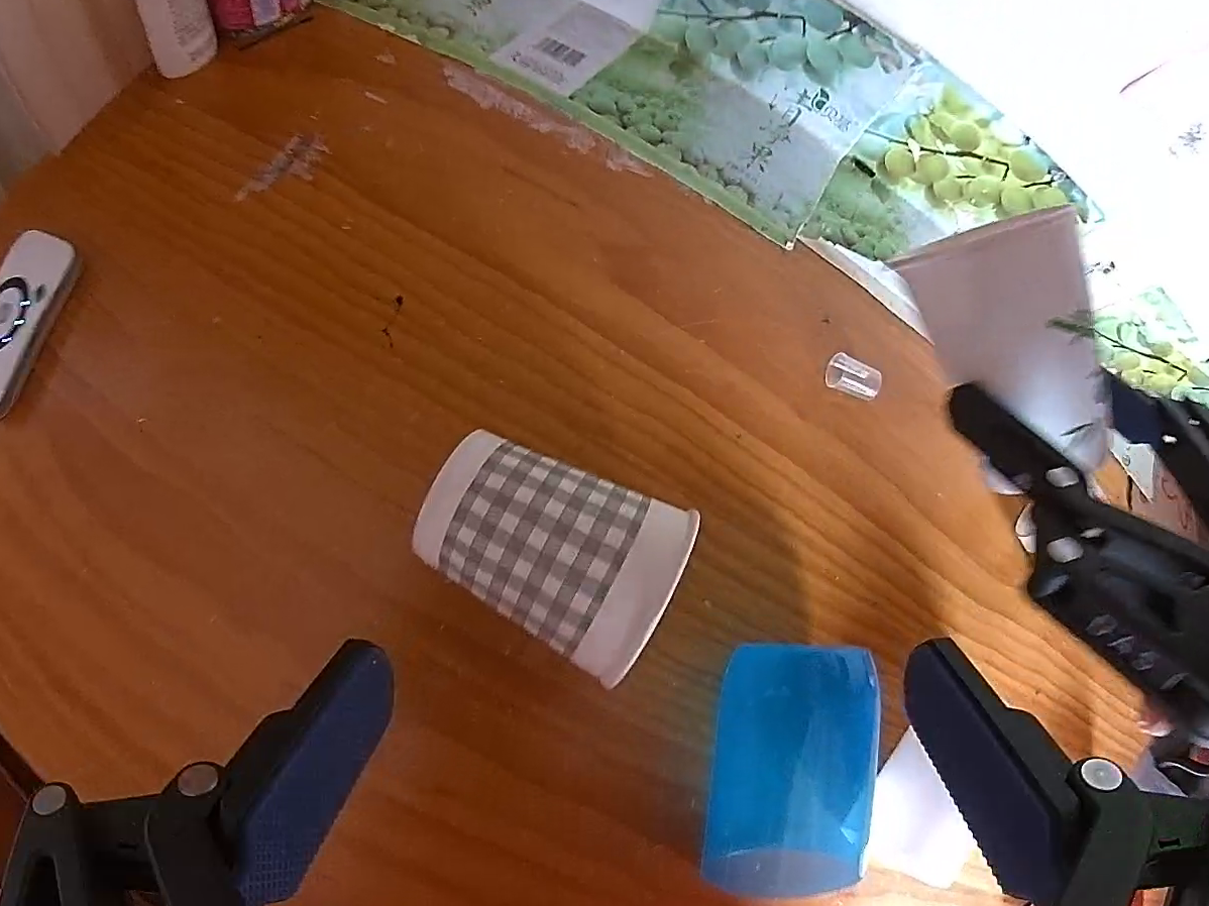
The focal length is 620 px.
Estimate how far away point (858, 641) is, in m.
0.29
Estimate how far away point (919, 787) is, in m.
0.28
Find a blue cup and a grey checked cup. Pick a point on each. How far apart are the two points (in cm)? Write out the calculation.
Blue cup: pixel (793, 770), depth: about 20.7 cm
Grey checked cup: pixel (552, 552), depth: about 19.4 cm
Offset across the image: about 12.1 cm
Depth offset = 20.7 - 19.4 = 1.3 cm
Straight-line distance = sqrt(offset across the image^2 + depth offset^2) = sqrt(12.1^2 + 1.3^2) = 12.2 cm
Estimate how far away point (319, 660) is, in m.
0.22
